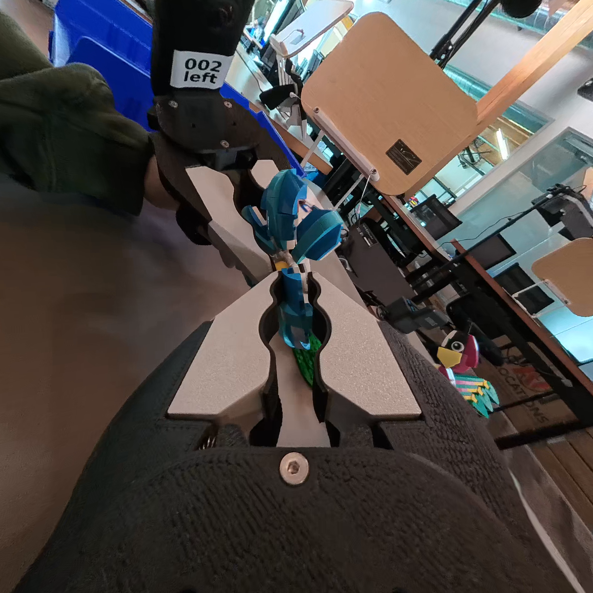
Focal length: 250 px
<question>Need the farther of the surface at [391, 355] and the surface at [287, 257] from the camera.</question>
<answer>surface at [287, 257]</answer>
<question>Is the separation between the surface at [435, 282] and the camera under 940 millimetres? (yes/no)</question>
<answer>No</answer>
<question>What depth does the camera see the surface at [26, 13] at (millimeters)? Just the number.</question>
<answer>355</answer>
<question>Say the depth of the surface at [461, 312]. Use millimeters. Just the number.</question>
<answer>2118</answer>
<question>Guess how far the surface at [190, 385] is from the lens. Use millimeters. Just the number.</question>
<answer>72</answer>
